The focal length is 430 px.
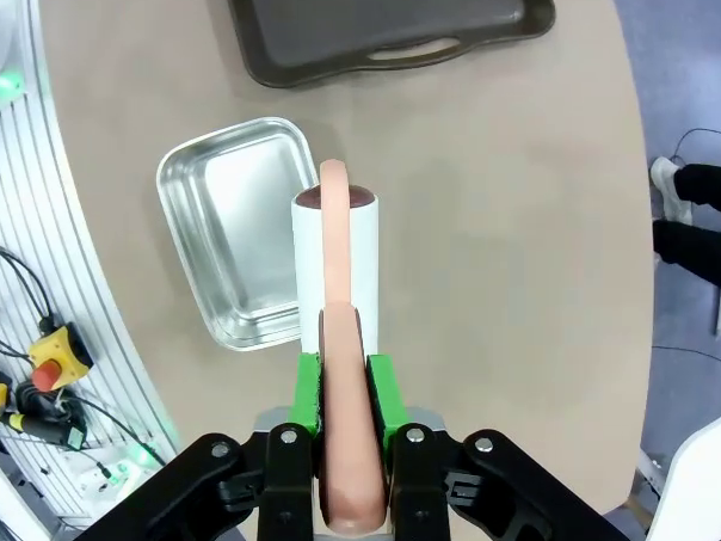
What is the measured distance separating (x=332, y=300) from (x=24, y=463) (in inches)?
36.25

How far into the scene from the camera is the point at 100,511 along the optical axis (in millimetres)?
548

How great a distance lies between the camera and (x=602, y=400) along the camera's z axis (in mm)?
487

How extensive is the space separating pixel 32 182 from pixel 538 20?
674 millimetres

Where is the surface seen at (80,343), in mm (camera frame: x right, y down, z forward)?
(-432, 112, 565)

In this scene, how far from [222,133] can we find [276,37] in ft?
0.365

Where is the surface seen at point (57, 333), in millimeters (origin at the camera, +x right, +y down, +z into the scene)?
(-442, 91, 519)

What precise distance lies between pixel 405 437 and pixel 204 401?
0.404 meters

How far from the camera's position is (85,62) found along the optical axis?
336 mm

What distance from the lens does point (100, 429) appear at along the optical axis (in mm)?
620

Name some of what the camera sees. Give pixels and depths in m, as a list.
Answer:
- lint roller [333,263]: 0.177 m

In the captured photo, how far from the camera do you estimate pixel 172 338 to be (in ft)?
1.387

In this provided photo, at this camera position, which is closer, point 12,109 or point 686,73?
point 12,109

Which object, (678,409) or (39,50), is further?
(678,409)

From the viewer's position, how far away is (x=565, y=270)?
0.432 metres

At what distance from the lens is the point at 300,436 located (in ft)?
0.333

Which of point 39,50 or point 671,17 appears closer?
point 39,50

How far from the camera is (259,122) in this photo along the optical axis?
318 millimetres
